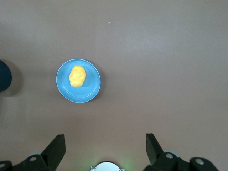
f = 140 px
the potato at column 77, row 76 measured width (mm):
67
